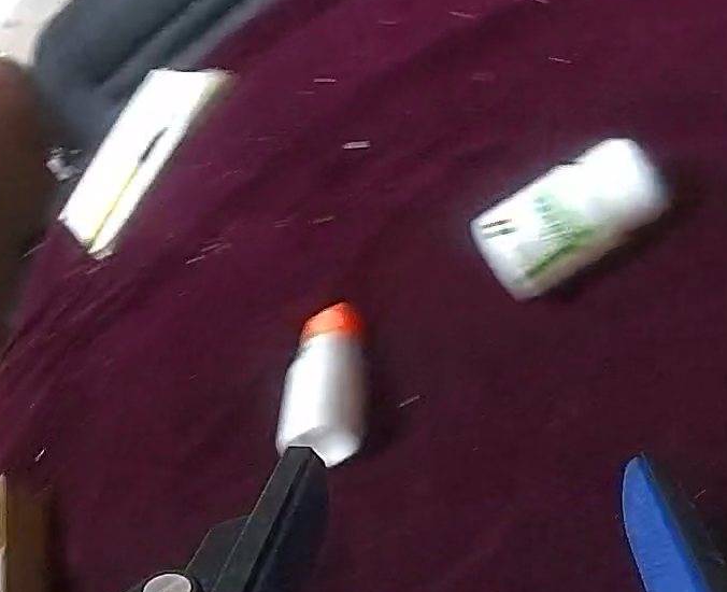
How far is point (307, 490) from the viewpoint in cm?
10.9

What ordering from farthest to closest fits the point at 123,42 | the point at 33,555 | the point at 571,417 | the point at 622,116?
the point at 123,42 > the point at 33,555 > the point at 622,116 > the point at 571,417

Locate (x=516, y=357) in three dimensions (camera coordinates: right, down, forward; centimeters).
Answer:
(5.4, 2.2, 22.9)

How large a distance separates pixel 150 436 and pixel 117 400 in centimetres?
5.8

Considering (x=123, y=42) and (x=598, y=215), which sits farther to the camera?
(x=123, y=42)

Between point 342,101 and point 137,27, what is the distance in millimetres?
1264

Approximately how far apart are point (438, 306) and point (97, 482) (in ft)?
0.820

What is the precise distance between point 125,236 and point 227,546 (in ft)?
1.569

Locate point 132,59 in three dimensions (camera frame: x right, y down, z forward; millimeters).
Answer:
(-584, -568, 1488)

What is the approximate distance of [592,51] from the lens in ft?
0.933

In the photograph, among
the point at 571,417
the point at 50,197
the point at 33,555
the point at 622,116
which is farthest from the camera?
the point at 50,197

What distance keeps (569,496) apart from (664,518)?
111mm

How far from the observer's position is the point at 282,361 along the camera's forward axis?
313 millimetres

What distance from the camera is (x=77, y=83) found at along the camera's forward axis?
5.043 ft

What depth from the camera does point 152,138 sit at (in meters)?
0.592

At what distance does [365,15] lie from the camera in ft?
1.492

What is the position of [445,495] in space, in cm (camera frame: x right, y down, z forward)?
(2.7, 6.9, 21.9)

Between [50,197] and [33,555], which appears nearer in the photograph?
[33,555]

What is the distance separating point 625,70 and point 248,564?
0.260 metres

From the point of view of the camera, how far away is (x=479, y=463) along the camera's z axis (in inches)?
8.57

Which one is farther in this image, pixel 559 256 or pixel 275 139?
pixel 275 139

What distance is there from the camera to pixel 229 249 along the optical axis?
0.400 metres

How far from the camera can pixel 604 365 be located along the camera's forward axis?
0.205 metres
